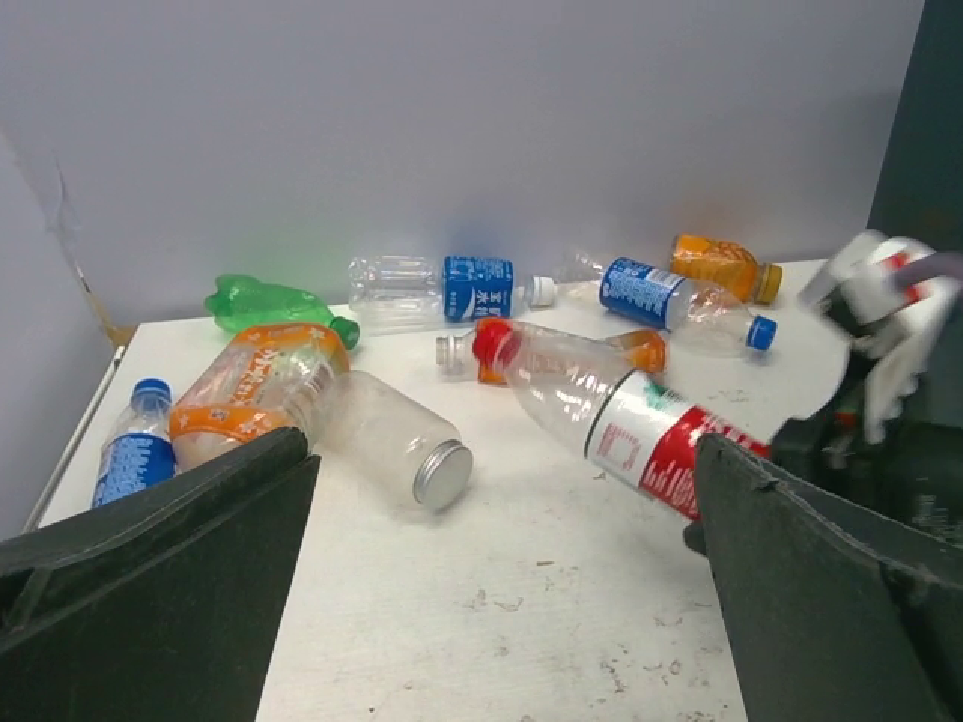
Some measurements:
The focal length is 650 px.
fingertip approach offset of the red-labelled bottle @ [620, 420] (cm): 13
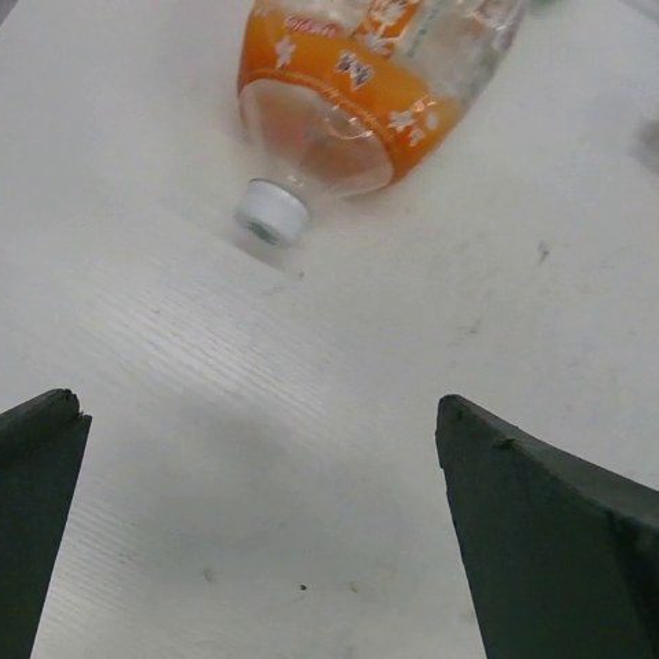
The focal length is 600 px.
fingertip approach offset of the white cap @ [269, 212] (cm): 12
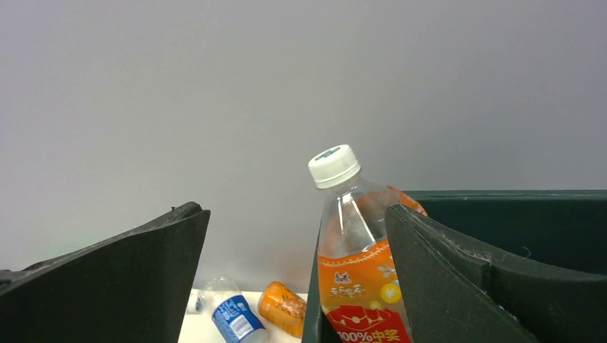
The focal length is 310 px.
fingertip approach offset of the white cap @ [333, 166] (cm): 4
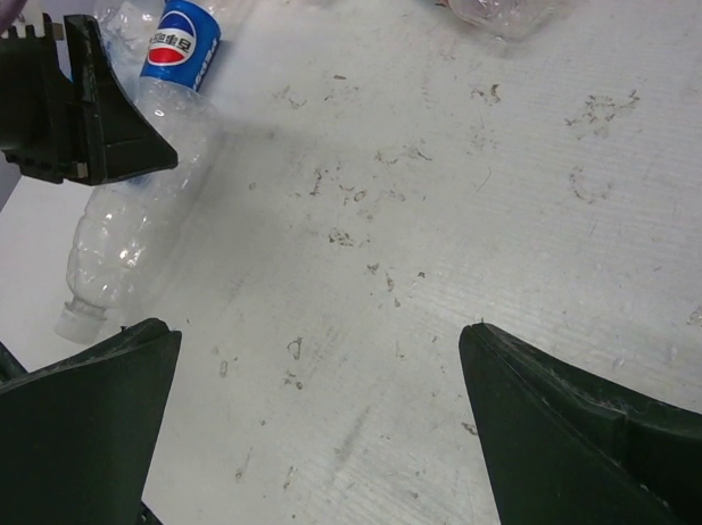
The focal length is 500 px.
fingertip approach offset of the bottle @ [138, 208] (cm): 26
